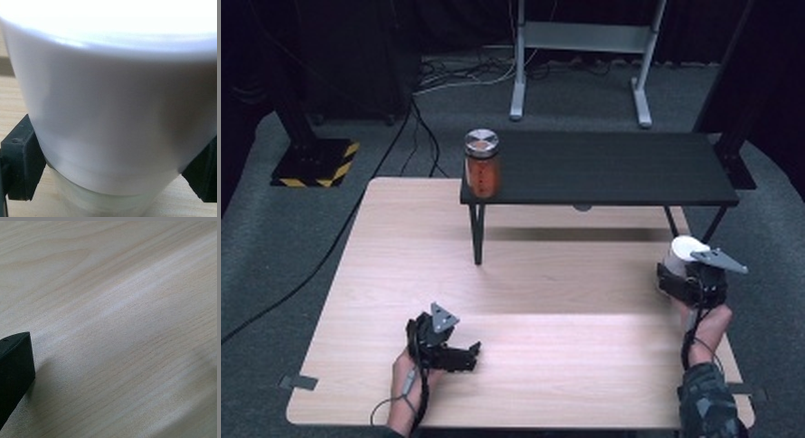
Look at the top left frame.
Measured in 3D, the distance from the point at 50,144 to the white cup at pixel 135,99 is 37 mm.
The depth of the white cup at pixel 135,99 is 42 mm.
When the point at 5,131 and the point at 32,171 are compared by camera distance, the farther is the point at 5,131.
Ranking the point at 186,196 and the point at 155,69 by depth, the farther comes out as the point at 186,196.
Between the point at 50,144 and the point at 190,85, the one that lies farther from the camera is the point at 50,144.
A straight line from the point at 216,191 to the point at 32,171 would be 71 mm long.
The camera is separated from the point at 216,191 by 78 mm.
